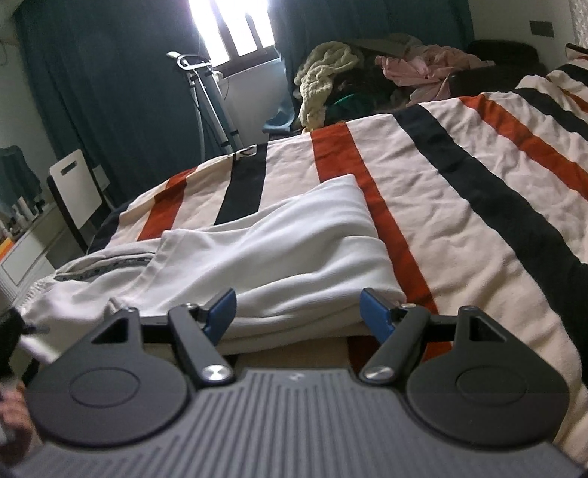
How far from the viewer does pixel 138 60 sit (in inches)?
51.30

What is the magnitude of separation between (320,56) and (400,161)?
3.823 feet

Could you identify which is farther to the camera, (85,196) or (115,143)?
(115,143)

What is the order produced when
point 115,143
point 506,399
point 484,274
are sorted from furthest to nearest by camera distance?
point 115,143 → point 484,274 → point 506,399

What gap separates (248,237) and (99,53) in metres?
1.939

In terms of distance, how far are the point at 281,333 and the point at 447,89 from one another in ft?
4.116

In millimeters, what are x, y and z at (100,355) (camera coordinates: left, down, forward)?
(51, 31, 56)

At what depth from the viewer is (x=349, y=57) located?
3.940 ft

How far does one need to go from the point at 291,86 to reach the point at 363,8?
69.4 centimetres

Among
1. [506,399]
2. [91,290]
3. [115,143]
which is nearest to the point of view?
[506,399]

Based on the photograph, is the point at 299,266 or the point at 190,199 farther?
the point at 190,199

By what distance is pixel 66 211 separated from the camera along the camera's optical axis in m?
1.054

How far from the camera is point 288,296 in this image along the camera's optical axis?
239mm

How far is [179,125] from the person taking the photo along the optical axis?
1.584 metres

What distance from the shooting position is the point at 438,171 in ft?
1.365

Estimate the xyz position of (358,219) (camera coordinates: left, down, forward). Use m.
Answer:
(-0.069, -0.021, 0.295)

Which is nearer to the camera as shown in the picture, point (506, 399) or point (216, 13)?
point (506, 399)

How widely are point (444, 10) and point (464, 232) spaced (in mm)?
1929

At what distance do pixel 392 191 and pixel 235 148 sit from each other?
4.357 ft

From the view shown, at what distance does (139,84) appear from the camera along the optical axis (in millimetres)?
1397

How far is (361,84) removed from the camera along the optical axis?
1162 mm

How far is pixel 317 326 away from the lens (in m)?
0.229

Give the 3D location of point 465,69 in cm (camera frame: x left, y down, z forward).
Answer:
(-82.9, -81.1, 98.0)
